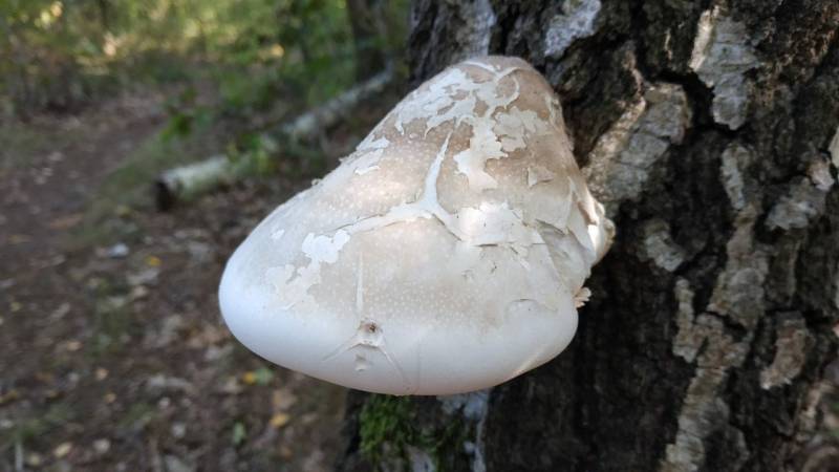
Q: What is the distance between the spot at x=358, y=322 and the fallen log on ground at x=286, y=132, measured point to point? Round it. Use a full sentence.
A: The fallen log on ground at x=286, y=132 lies at a distance from the spot at x=358, y=322 of about 206 centimeters.
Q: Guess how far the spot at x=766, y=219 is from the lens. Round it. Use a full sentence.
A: The estimated depth of the spot at x=766, y=219 from the camera is 87 centimeters.
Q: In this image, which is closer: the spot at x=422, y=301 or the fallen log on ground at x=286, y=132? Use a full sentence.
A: Out of the spot at x=422, y=301 and the fallen log on ground at x=286, y=132, closest to the camera is the spot at x=422, y=301.
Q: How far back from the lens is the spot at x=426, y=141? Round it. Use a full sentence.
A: The depth of the spot at x=426, y=141 is 87 centimeters.
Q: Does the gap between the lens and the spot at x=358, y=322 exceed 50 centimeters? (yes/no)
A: Yes.
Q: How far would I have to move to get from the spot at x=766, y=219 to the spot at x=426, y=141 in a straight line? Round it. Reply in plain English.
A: Straight-line distance, the spot at x=766, y=219 to the spot at x=426, y=141: 40 centimeters.
